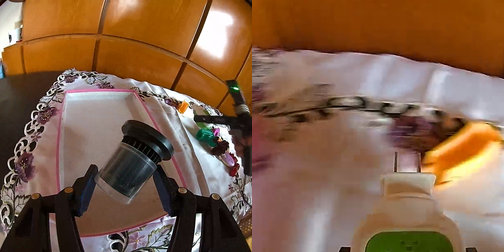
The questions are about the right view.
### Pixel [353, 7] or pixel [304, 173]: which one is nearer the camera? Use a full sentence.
Of pixel [353, 7] and pixel [304, 173], the lower depth value goes to pixel [304, 173].

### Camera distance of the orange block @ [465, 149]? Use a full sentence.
Measured from the camera, the orange block @ [465, 149] is 18.6 centimeters away.

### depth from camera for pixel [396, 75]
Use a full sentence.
The picture puts pixel [396, 75] at a depth of 29.0 centimeters.

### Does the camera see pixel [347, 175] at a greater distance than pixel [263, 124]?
no

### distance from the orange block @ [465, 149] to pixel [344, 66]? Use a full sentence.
The segment joining the orange block @ [465, 149] and pixel [344, 66] has a length of 19.4 centimeters.

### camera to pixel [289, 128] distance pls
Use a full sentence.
Looking through the camera, pixel [289, 128] is about 25.0 centimeters away.

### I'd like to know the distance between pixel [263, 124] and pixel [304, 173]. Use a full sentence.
Measured point to point, pixel [263, 124] and pixel [304, 173] are 9.3 centimeters apart.

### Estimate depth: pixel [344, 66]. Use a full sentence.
The estimated depth of pixel [344, 66] from the camera is 31.6 centimeters.

